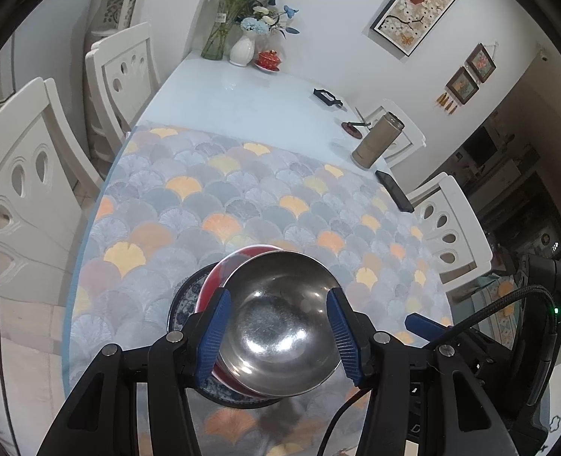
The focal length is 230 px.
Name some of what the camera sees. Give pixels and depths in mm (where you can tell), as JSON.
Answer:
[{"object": "shiny steel bowl", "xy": [275, 340], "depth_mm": 172}, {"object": "red lidded cup", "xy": [269, 60], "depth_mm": 747}, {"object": "red bowl", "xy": [209, 287]}, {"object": "blue-and-white patterned plate", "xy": [184, 302], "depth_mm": 216}, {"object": "fan-patterned tablecloth", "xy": [223, 193], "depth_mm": 348}, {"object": "tan thermos", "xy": [376, 141], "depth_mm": 557}]

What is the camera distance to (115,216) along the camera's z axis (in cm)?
24.8

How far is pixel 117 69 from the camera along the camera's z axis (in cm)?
34.1

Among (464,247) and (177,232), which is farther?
(464,247)

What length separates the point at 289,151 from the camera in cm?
48.7

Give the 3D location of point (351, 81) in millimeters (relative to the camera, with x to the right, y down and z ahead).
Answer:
(358, -736, 942)

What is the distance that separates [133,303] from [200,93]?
1.783 feet

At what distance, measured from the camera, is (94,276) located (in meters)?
0.199

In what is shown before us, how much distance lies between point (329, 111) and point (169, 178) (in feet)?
2.295

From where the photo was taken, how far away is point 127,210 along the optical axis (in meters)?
0.261

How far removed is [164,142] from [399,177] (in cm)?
171.3

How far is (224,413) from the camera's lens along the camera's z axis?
184mm

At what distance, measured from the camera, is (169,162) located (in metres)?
0.336

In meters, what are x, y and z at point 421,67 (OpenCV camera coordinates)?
(0.763, -0.871, 0.834)

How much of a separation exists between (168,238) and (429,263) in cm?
59.9

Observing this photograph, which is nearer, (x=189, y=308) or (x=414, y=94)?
(x=189, y=308)

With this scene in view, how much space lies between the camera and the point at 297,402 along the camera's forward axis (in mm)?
221

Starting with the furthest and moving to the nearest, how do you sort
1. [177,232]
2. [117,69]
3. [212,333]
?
[117,69]
[177,232]
[212,333]
